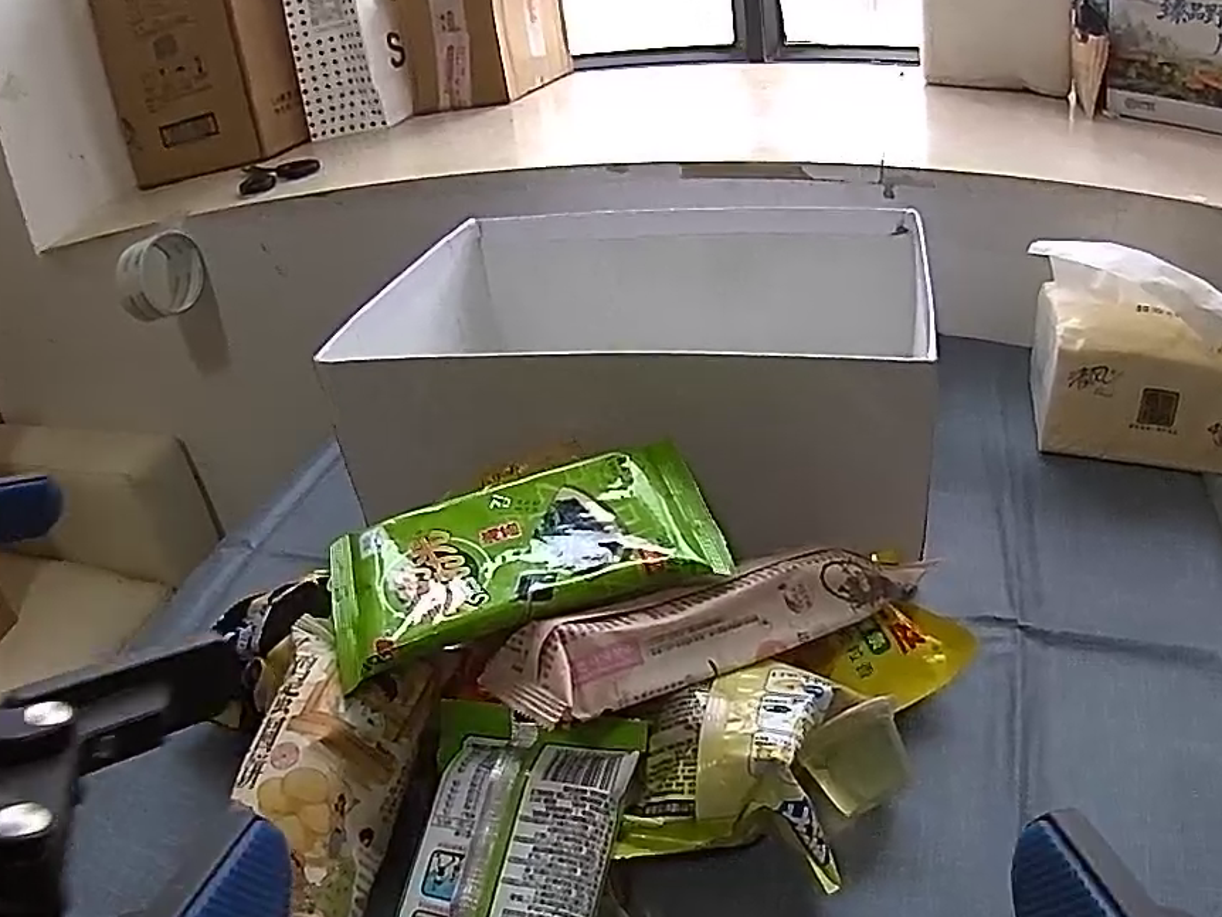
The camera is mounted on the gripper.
Q: Considering only width, is the long pink packet at (569, 668) narrow enough to pass between fingers opened to 0.6 in? Return JSON.
A: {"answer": false}
Q: Given the location of the long pink packet at (569, 668), what camera-frame translation (left/right, up/down, forward/back) would bring the tissue pack at (1143, 380) to it? Use inches. Positive means left and up and forward. Return JSON.
A: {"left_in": 11.8, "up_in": -5.4, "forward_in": -5.4}
